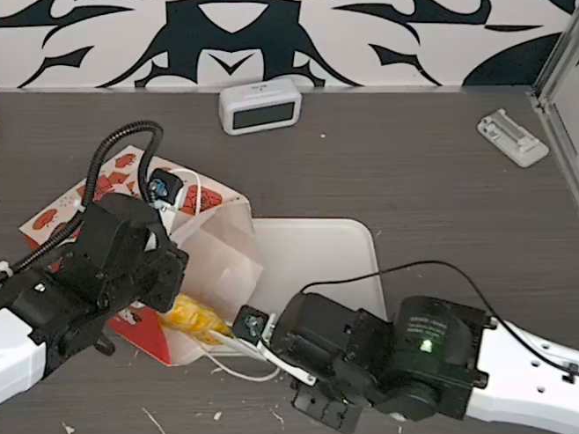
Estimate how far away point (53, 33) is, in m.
1.175
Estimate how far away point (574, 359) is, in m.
0.470
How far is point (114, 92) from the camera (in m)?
1.268
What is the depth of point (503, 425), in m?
0.488
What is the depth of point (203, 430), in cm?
85.0
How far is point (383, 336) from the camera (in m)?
0.549
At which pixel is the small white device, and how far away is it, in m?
(503, 130), 1.162 m
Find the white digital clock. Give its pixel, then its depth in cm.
(254, 107), 111.7 cm
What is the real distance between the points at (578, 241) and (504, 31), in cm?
37.9
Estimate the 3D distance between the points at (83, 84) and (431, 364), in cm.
91.9
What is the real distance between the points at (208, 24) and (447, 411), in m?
0.811
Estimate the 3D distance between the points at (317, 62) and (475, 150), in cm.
31.9
